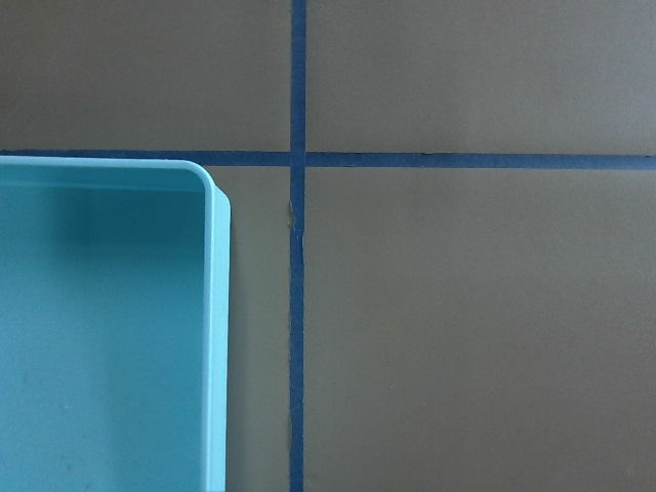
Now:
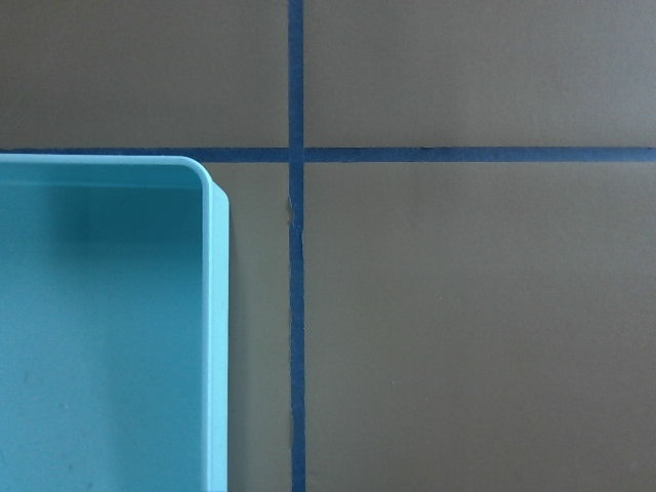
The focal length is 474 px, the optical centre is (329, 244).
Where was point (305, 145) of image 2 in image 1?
[307, 149]
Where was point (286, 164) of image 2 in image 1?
[287, 168]
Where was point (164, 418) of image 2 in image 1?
[163, 420]
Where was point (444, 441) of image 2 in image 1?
[441, 445]
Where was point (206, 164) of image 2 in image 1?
[208, 167]
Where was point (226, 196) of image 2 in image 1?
[227, 199]
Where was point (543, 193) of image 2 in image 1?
[542, 200]
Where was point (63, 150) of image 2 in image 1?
[65, 151]
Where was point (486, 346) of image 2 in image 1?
[484, 352]
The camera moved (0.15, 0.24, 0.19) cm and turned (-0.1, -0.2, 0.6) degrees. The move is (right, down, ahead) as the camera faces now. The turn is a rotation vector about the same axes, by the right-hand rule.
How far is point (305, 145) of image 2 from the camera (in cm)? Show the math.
Same point in image 1: (307, 149)
Lens distortion: small
Corrected for the turn = (307, 149) rotated by (0.1, 0.2, -0.6) degrees = (308, 148)
Parallax in x = 308 − 305 = 3 px, too small to triangulate
Estimated depth ≈ 32.6 cm
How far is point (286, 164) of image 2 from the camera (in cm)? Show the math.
Same point in image 1: (287, 168)
Lens distortion: small
Corrected for the turn = (287, 168) rotated by (0.1, 0.2, -0.6) degrees = (288, 168)
Parallax in y = 168 − 164 = 4 px, too small to triangulate
Estimated depth ≈ 32.6 cm
